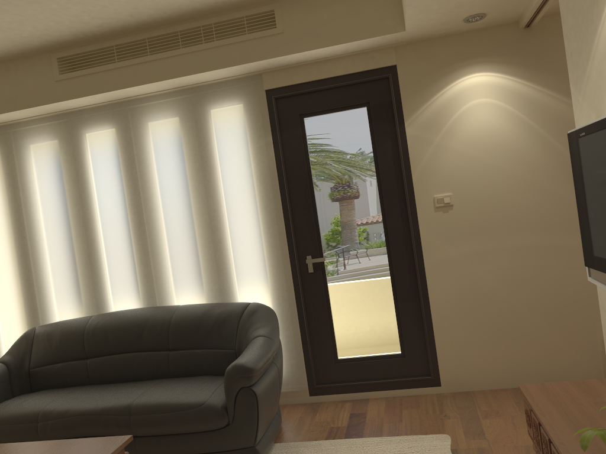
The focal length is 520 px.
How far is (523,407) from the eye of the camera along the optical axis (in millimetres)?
3469

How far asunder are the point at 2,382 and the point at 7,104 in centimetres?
214

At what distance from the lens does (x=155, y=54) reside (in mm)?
4125

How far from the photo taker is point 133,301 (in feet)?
14.2

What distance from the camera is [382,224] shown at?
4.00m

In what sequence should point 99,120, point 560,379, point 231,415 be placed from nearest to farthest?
point 231,415 → point 560,379 → point 99,120

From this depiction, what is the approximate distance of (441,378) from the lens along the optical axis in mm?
3914

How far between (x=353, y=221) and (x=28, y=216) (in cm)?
277

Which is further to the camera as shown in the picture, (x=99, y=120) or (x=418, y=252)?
(x=99, y=120)

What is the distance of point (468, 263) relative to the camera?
151 inches

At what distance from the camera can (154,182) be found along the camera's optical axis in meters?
4.25

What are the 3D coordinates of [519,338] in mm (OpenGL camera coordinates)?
(1566, -808, -3799)

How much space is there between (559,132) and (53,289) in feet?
13.7

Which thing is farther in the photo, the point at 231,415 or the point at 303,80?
the point at 303,80

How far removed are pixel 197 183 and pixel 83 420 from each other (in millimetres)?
1877

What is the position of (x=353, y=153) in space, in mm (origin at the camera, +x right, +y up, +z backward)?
(387, 563, -4012)

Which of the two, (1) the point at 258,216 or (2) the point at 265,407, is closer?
(2) the point at 265,407

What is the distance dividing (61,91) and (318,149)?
6.69 feet

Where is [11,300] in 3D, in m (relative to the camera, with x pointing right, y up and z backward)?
(-2.53, -0.64, -4.55)

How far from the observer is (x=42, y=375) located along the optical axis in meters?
4.01

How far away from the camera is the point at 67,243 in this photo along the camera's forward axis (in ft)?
14.5

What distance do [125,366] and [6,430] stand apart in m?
0.83

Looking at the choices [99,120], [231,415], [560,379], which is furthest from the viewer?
[99,120]
